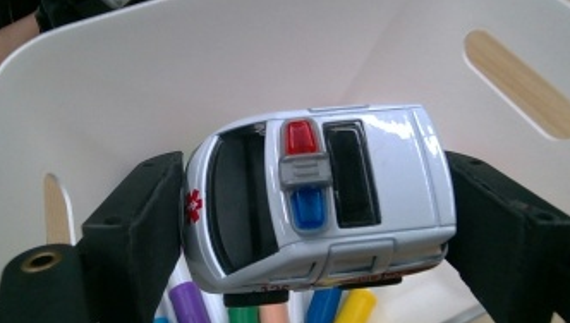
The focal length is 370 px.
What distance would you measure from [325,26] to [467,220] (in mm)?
184

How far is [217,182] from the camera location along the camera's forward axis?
0.086m

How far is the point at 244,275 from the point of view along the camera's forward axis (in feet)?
0.257

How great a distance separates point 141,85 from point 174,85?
0.75 inches

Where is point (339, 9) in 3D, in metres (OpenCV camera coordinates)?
(0.034, -0.096, 0.233)

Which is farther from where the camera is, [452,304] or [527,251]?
[452,304]

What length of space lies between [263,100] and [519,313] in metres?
0.212

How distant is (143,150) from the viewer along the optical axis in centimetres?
24.9

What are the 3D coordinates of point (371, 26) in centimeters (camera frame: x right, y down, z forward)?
(5.9, -9.3, 25.4)

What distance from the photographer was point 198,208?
0.277 ft

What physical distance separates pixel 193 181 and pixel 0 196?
0.305ft

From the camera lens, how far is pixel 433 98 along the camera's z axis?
10.52 inches

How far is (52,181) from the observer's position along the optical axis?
17.6cm

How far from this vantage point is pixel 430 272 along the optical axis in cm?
24.8

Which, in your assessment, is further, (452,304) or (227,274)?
(452,304)

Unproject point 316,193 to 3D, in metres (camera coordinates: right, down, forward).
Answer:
(0.006, 0.006, 0.075)

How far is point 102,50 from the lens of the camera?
0.186 metres

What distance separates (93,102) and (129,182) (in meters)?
0.146

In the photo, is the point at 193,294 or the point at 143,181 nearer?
the point at 143,181

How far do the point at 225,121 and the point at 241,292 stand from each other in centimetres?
19.1

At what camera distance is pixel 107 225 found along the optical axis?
66 millimetres
